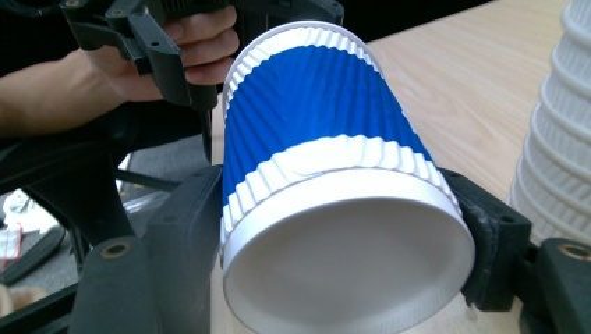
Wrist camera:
What is the distance between the camera and the spot at <434, 237> in cm? A rough figure will do.

6

Quick one: depth of the spot at <314, 93> in cm? A rough figure will do.

7

Estimate the distance between the camera and the cup at <321, 117>. Answer in cm. A rough figure will do. Don't guess: give 'n/a' if it isn't shown.

7

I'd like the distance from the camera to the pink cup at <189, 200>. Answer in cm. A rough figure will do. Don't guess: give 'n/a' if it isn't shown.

n/a

